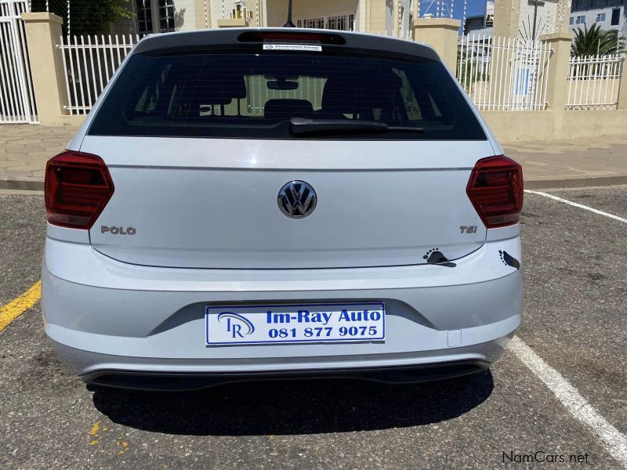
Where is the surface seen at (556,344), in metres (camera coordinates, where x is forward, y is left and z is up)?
(3.19, -1.42, -0.64)

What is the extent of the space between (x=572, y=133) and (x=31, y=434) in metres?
14.5

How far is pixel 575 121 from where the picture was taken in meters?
13.9

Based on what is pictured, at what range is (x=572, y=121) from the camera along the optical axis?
45.5 feet

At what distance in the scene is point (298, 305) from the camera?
1955mm

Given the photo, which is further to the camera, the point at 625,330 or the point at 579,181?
the point at 579,181

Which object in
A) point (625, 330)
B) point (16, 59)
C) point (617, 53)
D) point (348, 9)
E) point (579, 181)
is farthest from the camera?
point (348, 9)

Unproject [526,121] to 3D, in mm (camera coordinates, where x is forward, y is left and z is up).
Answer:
(13047, -5115, 2741)

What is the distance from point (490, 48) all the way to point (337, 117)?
11.4 metres

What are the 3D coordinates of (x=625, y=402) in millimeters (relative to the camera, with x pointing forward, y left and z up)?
(2596, -1494, -800)

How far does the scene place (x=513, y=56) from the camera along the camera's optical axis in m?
12.4

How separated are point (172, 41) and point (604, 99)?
15647mm

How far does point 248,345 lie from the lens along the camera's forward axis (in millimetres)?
1944

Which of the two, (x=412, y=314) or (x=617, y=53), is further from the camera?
(x=617, y=53)

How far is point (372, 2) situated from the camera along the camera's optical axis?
804 inches

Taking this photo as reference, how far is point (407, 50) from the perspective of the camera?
2383 millimetres

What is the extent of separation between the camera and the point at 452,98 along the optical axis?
91.5 inches

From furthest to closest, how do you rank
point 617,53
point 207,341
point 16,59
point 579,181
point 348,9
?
point 348,9 → point 617,53 → point 16,59 → point 579,181 → point 207,341

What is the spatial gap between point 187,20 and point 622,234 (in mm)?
20977

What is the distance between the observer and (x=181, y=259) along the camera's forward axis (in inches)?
77.1

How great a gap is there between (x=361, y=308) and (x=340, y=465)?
659 millimetres

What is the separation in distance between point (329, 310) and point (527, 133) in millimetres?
12586

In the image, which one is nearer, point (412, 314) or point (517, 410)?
point (412, 314)
